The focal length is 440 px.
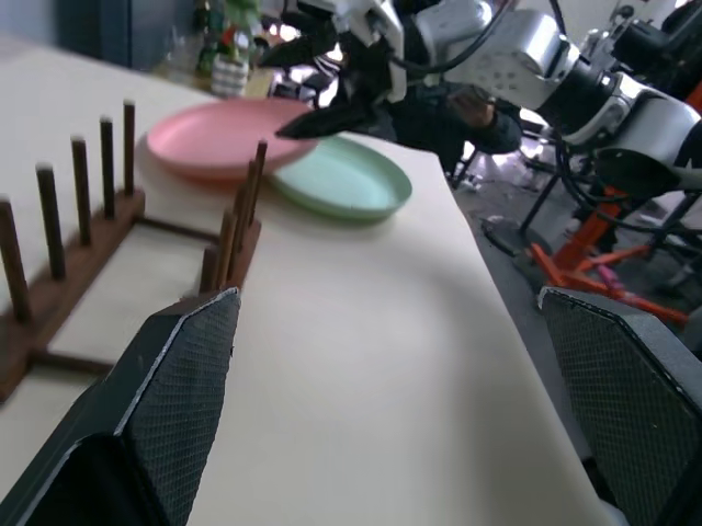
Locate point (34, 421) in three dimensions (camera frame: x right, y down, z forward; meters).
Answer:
(-0.160, 0.079, 0.216)

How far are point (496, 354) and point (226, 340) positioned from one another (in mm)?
320

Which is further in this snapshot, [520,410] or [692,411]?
[520,410]

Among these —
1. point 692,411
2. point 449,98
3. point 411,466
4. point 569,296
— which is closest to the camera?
point 692,411

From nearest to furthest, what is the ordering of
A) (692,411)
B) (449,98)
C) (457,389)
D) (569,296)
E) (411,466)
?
(692,411)
(569,296)
(411,466)
(457,389)
(449,98)

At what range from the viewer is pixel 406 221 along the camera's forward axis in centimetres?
51.4

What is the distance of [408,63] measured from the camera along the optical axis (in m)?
0.33

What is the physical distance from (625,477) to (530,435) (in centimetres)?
26.3

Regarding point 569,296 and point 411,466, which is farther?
point 411,466

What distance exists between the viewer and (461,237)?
525mm

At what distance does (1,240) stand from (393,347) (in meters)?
0.26

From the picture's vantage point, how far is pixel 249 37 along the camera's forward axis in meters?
1.11

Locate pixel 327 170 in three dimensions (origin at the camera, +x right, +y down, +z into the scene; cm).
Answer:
(-2.9, -12.5, 56.0)

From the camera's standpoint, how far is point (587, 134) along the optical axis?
37.4cm

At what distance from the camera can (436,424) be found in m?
0.29

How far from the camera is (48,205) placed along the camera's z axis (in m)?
0.24

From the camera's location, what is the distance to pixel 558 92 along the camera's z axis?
359 mm

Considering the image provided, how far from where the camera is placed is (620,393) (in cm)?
7.4

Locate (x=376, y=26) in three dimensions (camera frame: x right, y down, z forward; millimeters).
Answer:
(20, -181, 321)

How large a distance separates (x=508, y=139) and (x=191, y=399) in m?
1.23

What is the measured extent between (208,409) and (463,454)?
9.40 inches

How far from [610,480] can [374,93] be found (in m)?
0.34
